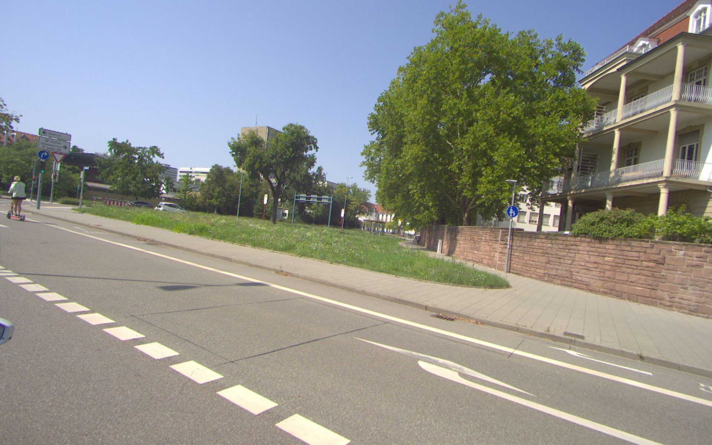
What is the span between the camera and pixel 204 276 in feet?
29.1

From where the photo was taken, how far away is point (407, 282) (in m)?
11.2

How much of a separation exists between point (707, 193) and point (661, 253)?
14120 mm

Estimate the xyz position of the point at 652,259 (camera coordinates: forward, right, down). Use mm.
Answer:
(12737, 10264, 887)

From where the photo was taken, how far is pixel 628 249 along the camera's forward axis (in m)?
13.5

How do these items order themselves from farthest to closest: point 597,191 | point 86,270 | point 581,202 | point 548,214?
1. point 548,214
2. point 581,202
3. point 597,191
4. point 86,270

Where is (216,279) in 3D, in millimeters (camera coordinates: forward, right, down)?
(8642, -3325, 1062)

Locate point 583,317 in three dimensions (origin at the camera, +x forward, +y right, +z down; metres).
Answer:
(9.13, 5.62, 2.04)

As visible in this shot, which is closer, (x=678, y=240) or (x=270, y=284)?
(x=270, y=284)

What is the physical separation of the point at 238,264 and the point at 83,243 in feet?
16.3

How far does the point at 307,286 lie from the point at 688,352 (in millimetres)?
7945

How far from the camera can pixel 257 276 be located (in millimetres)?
9924

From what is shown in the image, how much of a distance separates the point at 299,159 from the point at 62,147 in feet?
62.4

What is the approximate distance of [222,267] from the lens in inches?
427

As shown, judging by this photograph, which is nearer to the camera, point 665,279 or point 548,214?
point 665,279

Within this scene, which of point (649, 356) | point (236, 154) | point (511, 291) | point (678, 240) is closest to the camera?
point (649, 356)

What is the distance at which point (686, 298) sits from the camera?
1191cm

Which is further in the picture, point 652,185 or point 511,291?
point 652,185

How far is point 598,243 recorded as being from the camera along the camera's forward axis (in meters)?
14.5

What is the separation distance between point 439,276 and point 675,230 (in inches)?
322

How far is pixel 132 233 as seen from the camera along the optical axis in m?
16.6

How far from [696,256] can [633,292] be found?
222 cm

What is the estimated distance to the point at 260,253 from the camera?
14307mm
